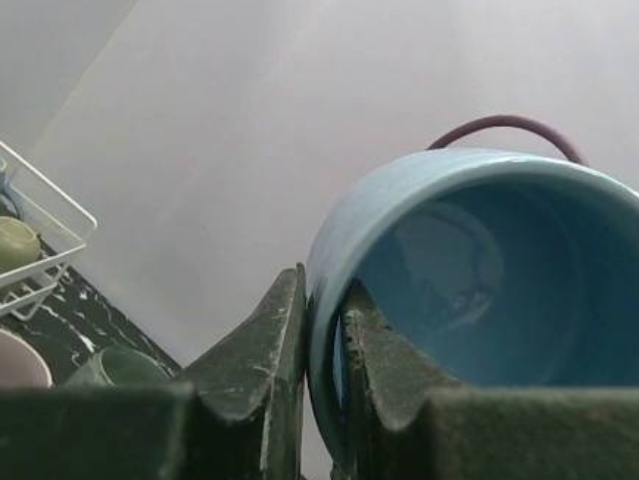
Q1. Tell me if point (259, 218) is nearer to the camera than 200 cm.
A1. Yes

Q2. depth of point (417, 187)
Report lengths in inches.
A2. Its depth is about 4.8 in.

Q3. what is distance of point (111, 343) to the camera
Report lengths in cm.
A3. Maybe 71.2 cm.

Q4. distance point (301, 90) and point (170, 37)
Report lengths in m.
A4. I'd say 0.218 m.

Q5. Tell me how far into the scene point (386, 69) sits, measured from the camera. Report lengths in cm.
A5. Its depth is about 74.5 cm.

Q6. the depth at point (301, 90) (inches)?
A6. Estimated at 30.6 in.

